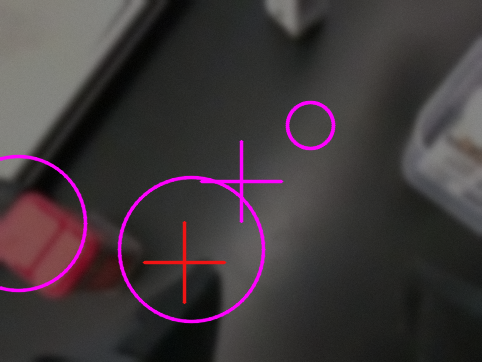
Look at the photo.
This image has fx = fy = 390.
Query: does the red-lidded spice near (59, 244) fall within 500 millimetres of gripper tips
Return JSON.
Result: {"value": true}
